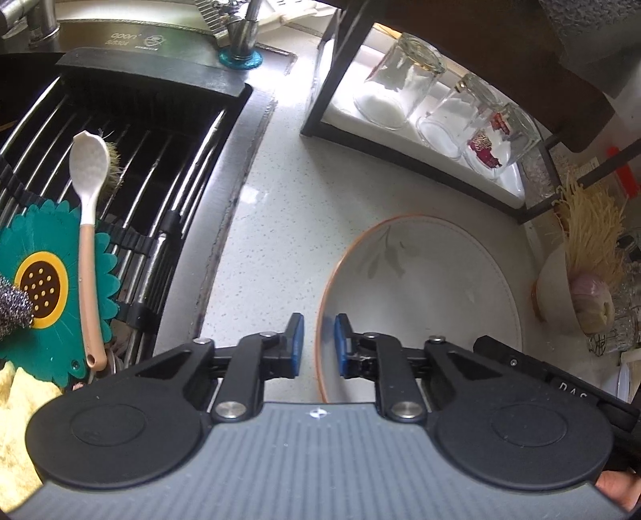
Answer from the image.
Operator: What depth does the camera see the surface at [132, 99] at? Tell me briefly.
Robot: Relative to the camera, the surface at [132, 99] sits at a depth of 22.6 cm.
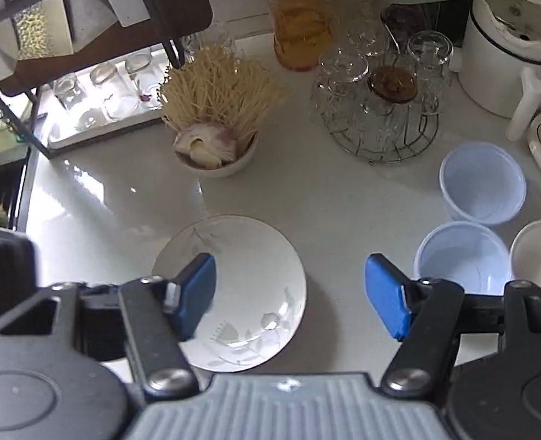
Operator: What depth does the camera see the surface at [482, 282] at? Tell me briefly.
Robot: Relative to the camera, the surface at [482, 282] sits at a depth of 44.1 cm.
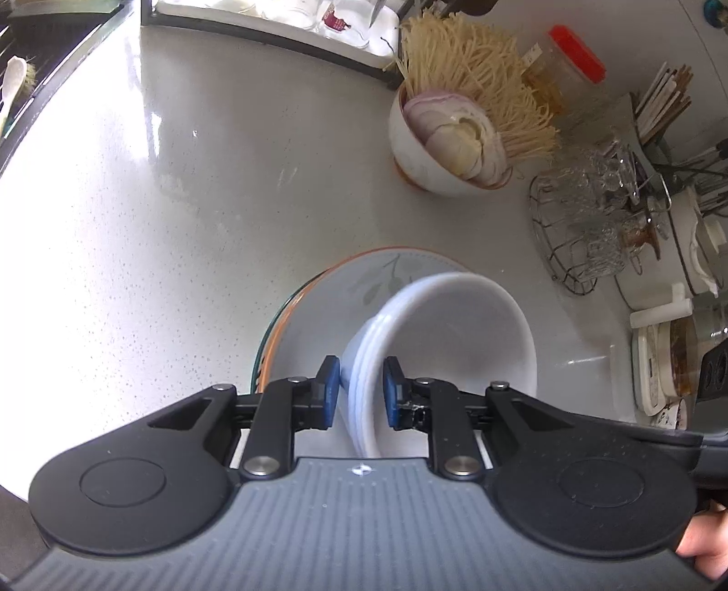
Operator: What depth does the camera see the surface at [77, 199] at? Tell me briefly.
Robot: Relative to the camera, the surface at [77, 199] sits at a depth of 17.0 cm.
